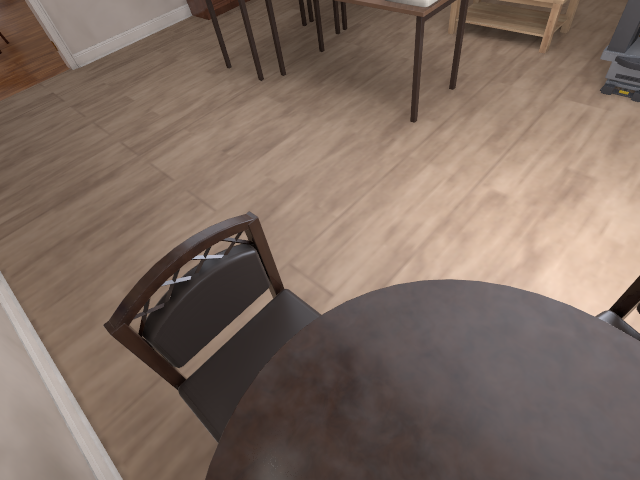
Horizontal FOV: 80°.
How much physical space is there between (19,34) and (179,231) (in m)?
5.527

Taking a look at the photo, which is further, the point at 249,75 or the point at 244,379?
the point at 249,75

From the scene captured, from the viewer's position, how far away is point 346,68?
143.77 inches

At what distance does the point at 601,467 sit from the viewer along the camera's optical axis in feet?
1.798

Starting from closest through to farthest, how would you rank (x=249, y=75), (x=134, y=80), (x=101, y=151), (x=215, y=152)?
(x=215, y=152) → (x=101, y=151) → (x=249, y=75) → (x=134, y=80)

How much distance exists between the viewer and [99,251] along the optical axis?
97.96 inches

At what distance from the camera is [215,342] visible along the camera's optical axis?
1.956m

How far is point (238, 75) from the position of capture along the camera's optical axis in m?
3.848

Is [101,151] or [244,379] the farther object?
[101,151]

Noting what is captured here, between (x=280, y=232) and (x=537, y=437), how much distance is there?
1.931 metres

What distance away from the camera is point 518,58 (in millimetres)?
3365

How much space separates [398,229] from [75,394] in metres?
1.910

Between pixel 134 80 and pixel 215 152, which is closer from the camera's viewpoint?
pixel 215 152

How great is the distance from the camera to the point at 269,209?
8.322 ft

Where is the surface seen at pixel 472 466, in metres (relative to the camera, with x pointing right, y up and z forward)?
(0.228, -0.339, 0.569)

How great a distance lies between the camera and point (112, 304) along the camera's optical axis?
86.49 inches

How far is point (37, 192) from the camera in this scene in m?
2.999

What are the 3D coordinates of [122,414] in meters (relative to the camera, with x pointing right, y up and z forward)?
(-0.923, -0.815, 1.778)

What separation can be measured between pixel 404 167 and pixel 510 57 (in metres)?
1.757

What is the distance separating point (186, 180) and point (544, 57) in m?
3.209

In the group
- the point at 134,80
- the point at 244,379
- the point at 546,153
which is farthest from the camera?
the point at 134,80

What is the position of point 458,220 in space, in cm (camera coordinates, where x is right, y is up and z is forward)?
(82.6, 11.6, 226.8)

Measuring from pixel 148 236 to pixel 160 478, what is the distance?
1.459 m
